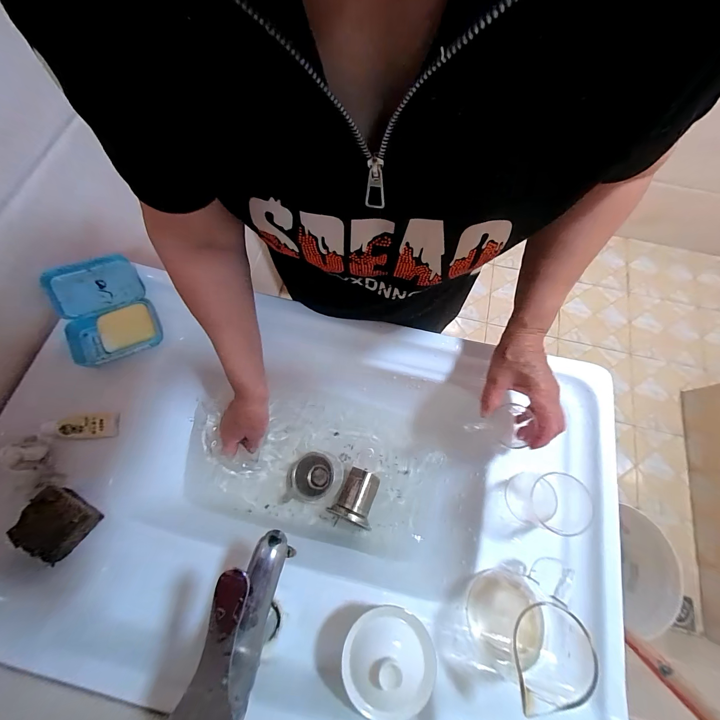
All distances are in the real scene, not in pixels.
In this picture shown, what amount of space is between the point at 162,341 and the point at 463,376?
467 millimetres

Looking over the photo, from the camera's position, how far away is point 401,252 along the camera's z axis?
25.5 cm

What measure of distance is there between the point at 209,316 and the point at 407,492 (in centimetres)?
39.2

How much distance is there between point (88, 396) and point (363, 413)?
0.40 metres

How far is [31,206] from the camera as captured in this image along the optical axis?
0.40 m

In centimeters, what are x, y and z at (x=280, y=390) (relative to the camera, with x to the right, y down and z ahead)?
(-12.9, 5.0, 50.7)

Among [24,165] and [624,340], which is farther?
[624,340]

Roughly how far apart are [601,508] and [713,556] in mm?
1195

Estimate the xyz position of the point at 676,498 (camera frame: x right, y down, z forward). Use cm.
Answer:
(120.4, 52.6, 118.1)

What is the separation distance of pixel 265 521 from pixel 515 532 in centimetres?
36.5

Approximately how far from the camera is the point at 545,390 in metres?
0.35

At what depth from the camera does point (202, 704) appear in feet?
0.68

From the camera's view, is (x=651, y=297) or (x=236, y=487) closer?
(x=236, y=487)

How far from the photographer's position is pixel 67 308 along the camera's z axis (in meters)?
0.44

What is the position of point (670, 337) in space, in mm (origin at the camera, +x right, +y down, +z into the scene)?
(1366, -97, 1362)

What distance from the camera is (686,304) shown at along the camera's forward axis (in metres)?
1.41

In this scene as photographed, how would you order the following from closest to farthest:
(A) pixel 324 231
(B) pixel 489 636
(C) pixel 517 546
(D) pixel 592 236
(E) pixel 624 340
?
(A) pixel 324 231, (D) pixel 592 236, (B) pixel 489 636, (C) pixel 517 546, (E) pixel 624 340

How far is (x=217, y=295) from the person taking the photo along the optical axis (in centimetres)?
38.0

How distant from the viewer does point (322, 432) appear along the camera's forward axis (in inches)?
21.19

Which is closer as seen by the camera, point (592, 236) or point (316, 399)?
point (592, 236)

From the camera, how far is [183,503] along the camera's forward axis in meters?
0.46

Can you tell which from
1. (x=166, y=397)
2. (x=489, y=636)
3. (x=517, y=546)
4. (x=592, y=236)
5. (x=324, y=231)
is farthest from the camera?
(x=166, y=397)

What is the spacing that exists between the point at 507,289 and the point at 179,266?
139.2 centimetres
